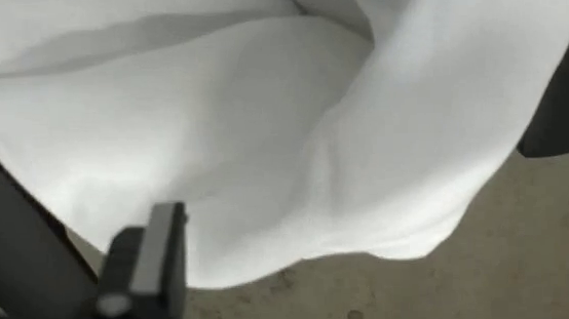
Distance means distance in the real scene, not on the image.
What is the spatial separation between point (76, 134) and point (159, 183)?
0.030 meters

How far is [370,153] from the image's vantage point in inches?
7.17

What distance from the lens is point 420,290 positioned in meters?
1.631

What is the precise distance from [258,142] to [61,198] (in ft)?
0.211

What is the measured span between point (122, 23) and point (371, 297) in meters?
1.469

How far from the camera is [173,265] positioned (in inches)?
5.19

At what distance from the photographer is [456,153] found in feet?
0.590

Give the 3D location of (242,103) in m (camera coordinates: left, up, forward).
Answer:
(0.012, 0.016, 0.213)

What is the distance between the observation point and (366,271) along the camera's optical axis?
1582 mm

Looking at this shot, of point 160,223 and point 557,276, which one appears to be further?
point 557,276

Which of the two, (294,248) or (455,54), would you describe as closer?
(455,54)

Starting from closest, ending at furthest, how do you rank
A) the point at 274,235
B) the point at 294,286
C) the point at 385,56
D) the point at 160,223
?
the point at 160,223
the point at 385,56
the point at 274,235
the point at 294,286

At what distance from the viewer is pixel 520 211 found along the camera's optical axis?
5.201 feet

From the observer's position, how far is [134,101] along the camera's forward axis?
0.209 metres

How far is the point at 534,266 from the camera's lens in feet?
5.458

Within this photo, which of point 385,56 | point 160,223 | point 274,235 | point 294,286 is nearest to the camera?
point 160,223

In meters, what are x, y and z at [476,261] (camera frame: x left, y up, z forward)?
(-0.403, -0.215, 1.621)

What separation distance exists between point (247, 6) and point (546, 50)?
0.261 ft

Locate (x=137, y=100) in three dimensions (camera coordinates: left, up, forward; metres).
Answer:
(0.041, 0.017, 0.209)

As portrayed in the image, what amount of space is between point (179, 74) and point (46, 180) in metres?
0.053

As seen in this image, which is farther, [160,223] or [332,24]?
[332,24]

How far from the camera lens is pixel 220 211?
213 millimetres

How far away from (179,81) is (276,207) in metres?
0.045
